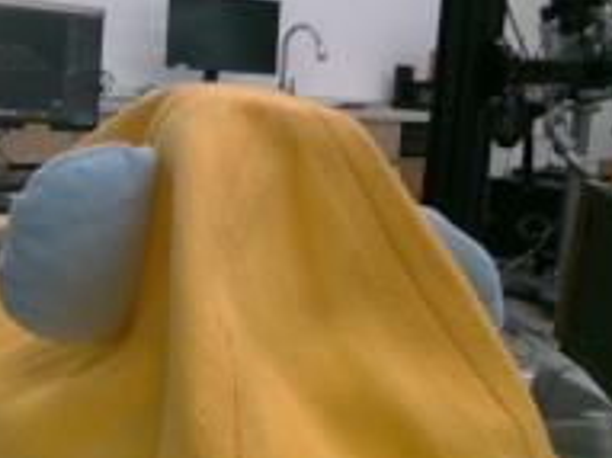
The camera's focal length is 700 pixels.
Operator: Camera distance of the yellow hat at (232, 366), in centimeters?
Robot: 11.2 cm.
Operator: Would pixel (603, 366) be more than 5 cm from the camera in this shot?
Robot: Yes.
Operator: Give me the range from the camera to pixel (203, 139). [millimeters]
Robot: 131 mm.
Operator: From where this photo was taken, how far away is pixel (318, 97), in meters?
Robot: 3.880 m.
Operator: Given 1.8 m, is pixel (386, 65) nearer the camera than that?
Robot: No.
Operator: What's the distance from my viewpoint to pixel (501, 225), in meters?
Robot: 3.859 m.
